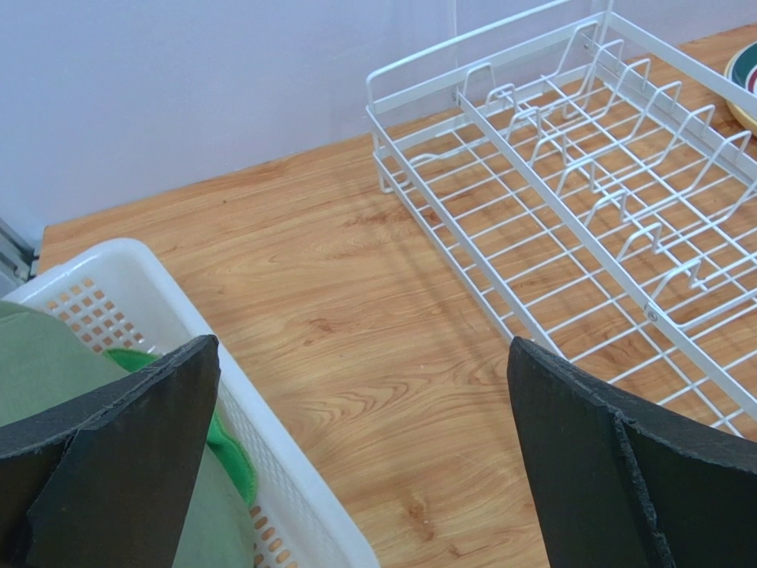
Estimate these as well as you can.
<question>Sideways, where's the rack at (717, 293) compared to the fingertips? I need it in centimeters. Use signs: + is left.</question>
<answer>-29.2</answer>
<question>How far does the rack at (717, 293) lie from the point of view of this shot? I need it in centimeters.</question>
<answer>42.2</answer>
